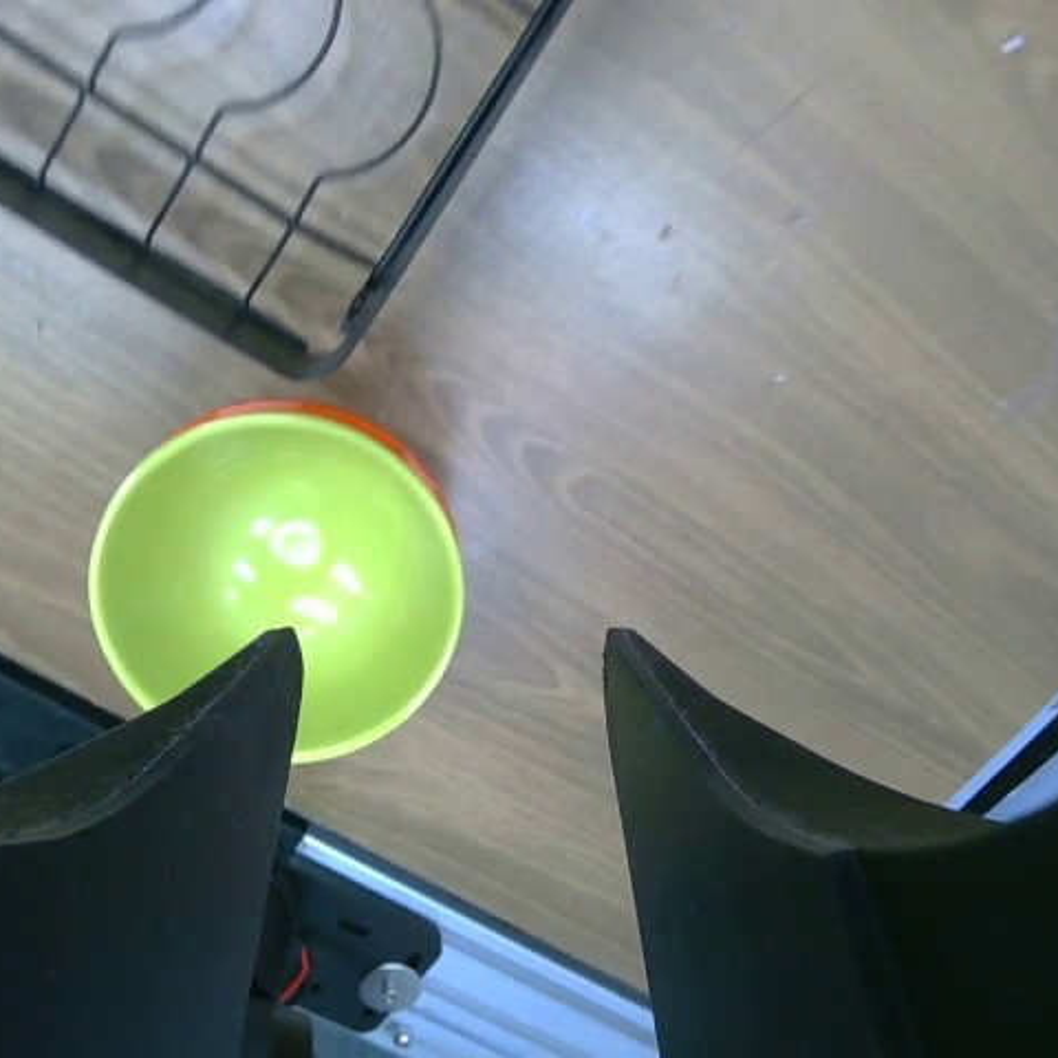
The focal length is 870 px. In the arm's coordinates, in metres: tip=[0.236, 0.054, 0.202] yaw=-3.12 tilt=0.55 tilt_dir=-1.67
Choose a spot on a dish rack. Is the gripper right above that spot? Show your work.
Dish rack: pixel (254, 159)
Where the gripper would land: (433, 473)
Offset right in the image ≈ -0.056 m
Offset up in the image ≈ 0.094 m
Image right, in the arm's axes = (cos(yaw), sin(yaw)) = (cos(-3.12), sin(-3.12)) = (-1.000, -0.022)
Image up, in the arm's axes = (-sin(yaw), cos(yaw)) = (0.022, -1.000)
Move = offset right × image right + offset up × image up = -0.056 × (-1.000, -0.022) + 0.094 × (0.022, -1.000) = (0.058, -0.093) m
New position = tip + move = (0.236, 0.054) + (0.058, -0.093) = (0.294, -0.039) m
Length of the move = √(0.058² + (-0.093)²) = 0.110 m
Lined up (within 0.02 m)? 0.110 ≥ 0.02, so no
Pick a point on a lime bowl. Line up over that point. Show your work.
Lime bowl: pixel (265, 519)
Where the gripper would land: (433, 473)
Offset right in the image ≈ -0.056 m
Offset up in the image ≈ -0.022 m
Image right, in the arm's axes = (cos(yaw), sin(yaw)) = (cos(-3.12), sin(-3.12)) = (-1.000, -0.022)
Image up, in the arm's axes = (-sin(yaw), cos(yaw)) = (0.022, -1.000)
Move = offset right × image right + offset up × image up = -0.056 × (-1.000, -0.022) + (-0.022) × (0.022, -1.000) = (0.056, 0.023) m
New position = tip + move = (0.236, 0.054) + (0.056, 0.023) = (0.292, 0.077) m
Length of the move = √(0.056² + 0.023²) = 0.061 m
Lined up before the move (within 0.02 m)? 0.061 ≥ 0.02, so no
